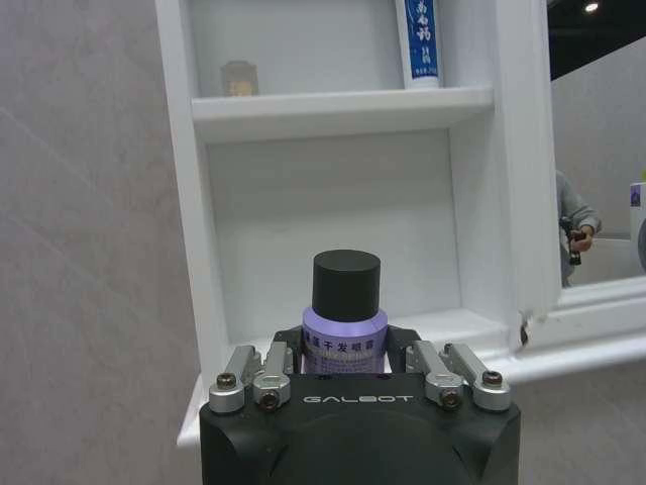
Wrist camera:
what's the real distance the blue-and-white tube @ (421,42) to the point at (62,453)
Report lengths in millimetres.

Around 557mm.

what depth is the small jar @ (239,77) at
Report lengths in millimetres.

369mm.

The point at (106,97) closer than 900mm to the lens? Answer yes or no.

yes

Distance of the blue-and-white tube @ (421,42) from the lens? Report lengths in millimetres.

Depth: 392mm.

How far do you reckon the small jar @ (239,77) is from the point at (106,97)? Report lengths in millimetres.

My estimate is 138mm.

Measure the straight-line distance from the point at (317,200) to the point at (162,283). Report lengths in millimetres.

Approximately 182mm.

